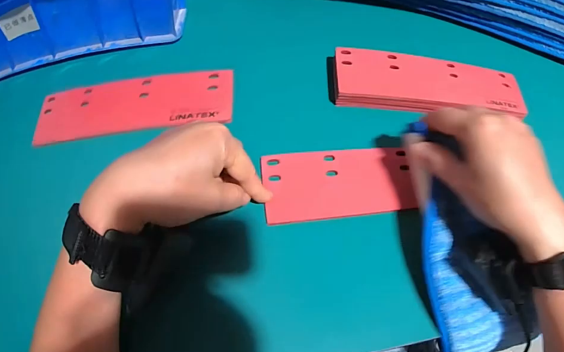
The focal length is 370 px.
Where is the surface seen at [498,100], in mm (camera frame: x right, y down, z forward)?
(233, -91, 351)

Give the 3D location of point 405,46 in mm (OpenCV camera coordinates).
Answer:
(154, -176, 447)

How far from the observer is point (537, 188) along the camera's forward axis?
0.192 m

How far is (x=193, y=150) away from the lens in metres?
0.222

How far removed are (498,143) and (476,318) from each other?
0.146m

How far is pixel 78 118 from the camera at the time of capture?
329 mm

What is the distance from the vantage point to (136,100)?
0.341 metres

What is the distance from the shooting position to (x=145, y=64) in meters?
0.423

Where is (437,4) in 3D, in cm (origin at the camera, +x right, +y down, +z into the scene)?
(18.4, -23.0, 41.0)

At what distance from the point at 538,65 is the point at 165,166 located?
0.525 meters

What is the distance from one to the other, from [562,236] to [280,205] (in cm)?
21.8

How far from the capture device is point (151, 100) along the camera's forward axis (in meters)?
0.341

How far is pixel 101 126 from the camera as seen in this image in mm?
327

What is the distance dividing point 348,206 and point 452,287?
0.110m

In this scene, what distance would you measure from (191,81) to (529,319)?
38.8cm

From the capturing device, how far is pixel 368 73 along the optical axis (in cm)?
35.0

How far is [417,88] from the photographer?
1.145ft
